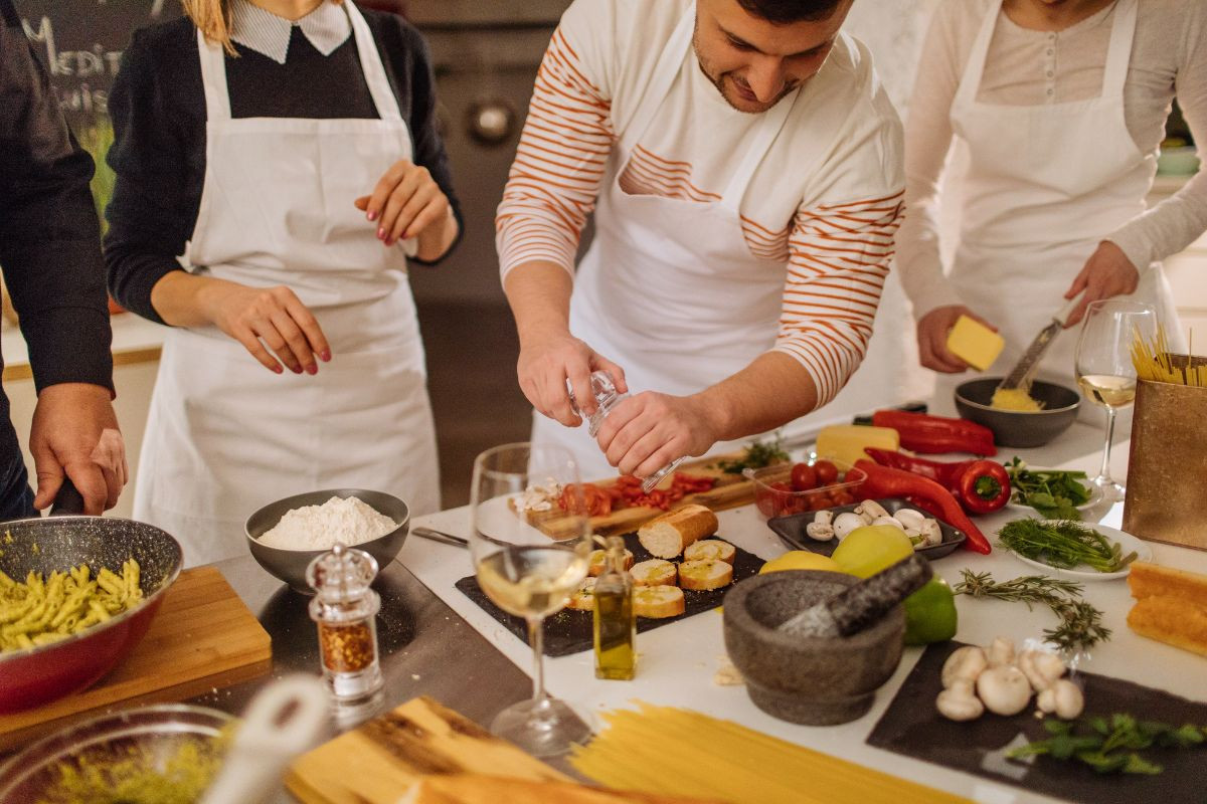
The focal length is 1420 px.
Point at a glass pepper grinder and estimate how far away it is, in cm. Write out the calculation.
Location: (346, 621)
Edges: (338, 544), (354, 699)
Size in pixels = √((354 - 338)² + (699 - 544)²) = 156 px
Physical size ≈ 12.0 cm
Depth = focal length × physical size / size in pixels = 1420 × 12.0 / 156 = 109.2 cm
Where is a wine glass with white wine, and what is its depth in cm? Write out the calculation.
Location: (530, 569)
Edges: (523, 443), (542, 755)
Size in pixels = √((542 - 523)² + (755 - 443)²) = 313 px
Physical size ≈ 22.7 cm
Depth = focal length × physical size / size in pixels = 1420 × 22.7 / 313 = 103.0 cm
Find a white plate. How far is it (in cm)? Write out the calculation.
Location: (1087, 573)
Edges: (1020, 561), (1151, 550)
Size in pixels = √((1151 - 1020)² + (561 - 550)²) = 131 px
Physical size ≈ 12.3 cm
Depth = focal length × physical size / size in pixels = 1420 × 12.3 / 131 = 133.3 cm
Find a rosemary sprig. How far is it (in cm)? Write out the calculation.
Location: (1049, 596)
Edges: (961, 570), (1109, 633)
Size in pixels = √((1109 - 961)² + (633 - 570)²) = 161 px
Physical size ≈ 14.1 cm
Depth = focal length × physical size / size in pixels = 1420 × 14.1 / 161 = 124.4 cm
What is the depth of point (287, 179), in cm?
159.9
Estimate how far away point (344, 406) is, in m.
1.713
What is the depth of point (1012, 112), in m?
1.849
